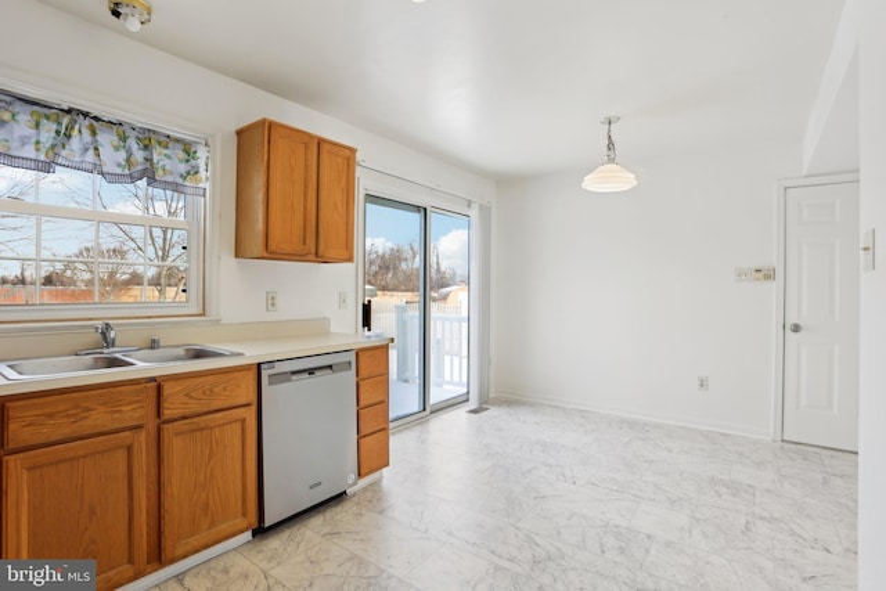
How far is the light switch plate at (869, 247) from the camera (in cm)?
138.7
